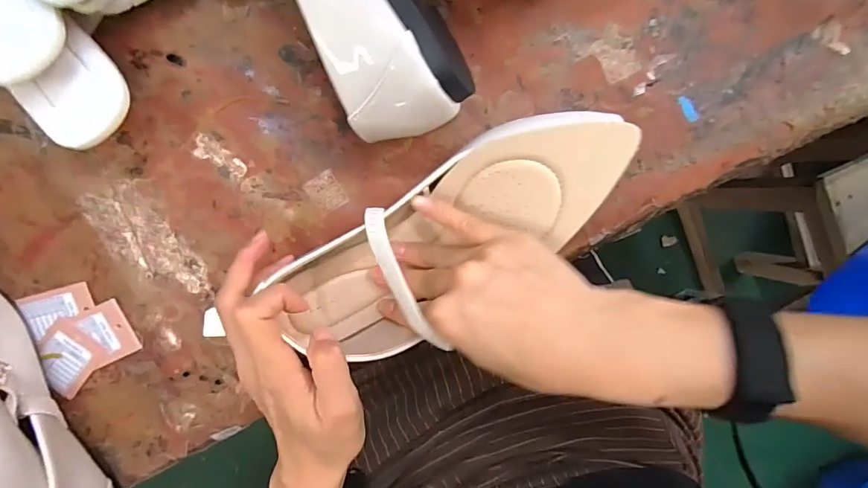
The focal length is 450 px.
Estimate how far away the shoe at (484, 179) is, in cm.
27.1
